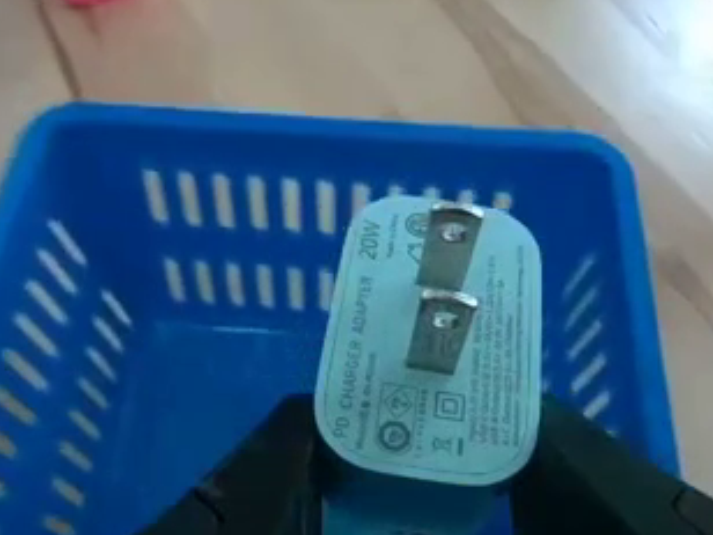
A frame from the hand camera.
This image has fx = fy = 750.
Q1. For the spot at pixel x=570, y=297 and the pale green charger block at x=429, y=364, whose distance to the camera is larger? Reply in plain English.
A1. The spot at pixel x=570, y=297 is more distant.

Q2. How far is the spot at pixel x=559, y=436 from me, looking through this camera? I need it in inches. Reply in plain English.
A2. Looks like 4 inches.

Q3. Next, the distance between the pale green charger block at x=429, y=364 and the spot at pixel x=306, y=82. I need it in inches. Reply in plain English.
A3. Around 6 inches.

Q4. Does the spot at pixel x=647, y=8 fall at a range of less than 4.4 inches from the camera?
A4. No

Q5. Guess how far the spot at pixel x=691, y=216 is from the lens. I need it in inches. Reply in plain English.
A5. Close to 8 inches.

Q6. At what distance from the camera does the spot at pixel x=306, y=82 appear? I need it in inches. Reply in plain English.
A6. Close to 9 inches.

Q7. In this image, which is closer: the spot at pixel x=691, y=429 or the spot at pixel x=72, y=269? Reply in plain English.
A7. It's the spot at pixel x=72, y=269.

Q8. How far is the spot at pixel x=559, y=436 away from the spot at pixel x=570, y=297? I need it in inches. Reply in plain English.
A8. 3 inches or so.

